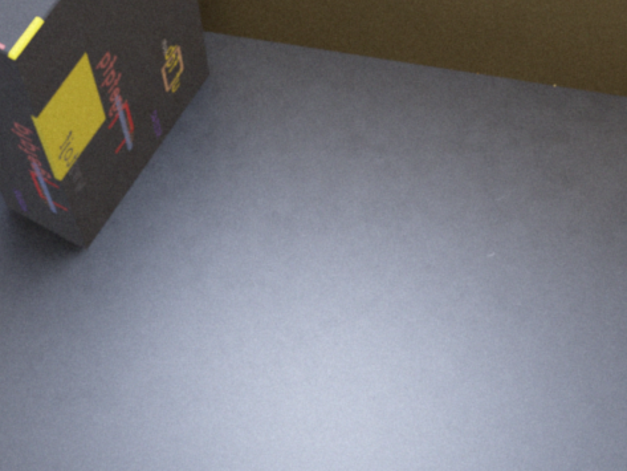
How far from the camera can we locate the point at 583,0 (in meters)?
0.64

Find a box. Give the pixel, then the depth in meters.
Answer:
(70, 49), 0.562 meters

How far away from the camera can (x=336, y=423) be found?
634 millimetres

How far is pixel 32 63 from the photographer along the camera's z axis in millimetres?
539

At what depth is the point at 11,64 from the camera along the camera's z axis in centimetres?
53.2
